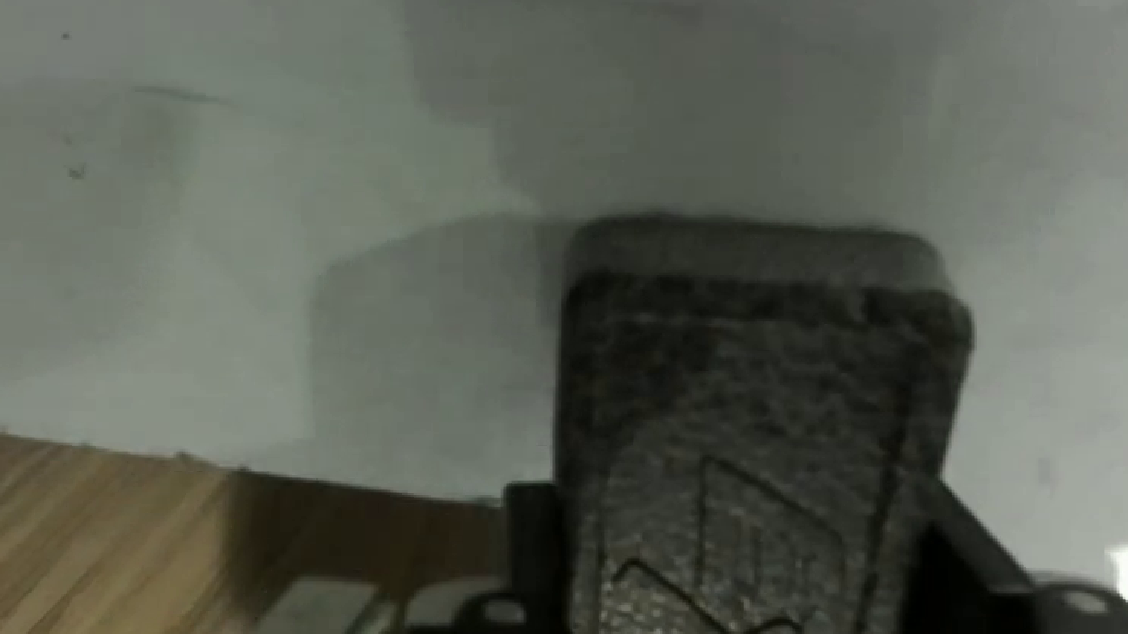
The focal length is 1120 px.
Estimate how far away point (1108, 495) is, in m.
0.184
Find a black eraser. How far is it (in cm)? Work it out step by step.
Location: (768, 375)
Edge pixels: (558, 492), (922, 517)
Apparent span = √((922 - 558)² + (517 - 492)²) = 365 px
Actual span ≈ 4.3 cm
Depth = focal length · actual span / apparent span = 1120 · 4.3 / 365 = 13.2 cm
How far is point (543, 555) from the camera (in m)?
0.138
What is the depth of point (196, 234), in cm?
19.4
